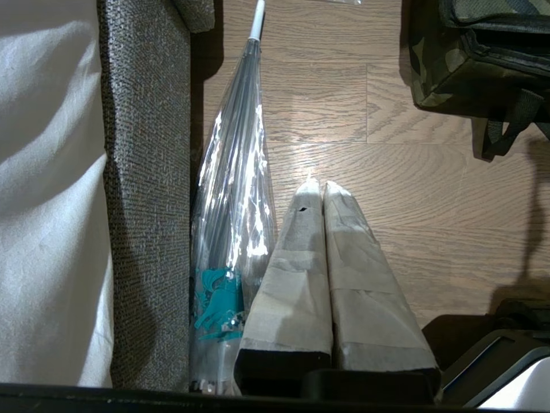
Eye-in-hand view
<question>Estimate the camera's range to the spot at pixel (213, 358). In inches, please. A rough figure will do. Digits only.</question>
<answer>20</answer>
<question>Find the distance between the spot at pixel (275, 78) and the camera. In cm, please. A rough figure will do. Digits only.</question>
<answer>60</answer>
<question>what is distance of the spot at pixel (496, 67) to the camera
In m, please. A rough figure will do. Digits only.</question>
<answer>0.43</answer>
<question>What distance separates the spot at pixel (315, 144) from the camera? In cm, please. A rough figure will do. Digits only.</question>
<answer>60</answer>
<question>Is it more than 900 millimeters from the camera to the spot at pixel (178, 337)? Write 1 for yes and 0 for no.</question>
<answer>0</answer>
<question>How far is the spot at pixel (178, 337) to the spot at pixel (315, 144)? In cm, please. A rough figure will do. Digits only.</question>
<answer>35</answer>
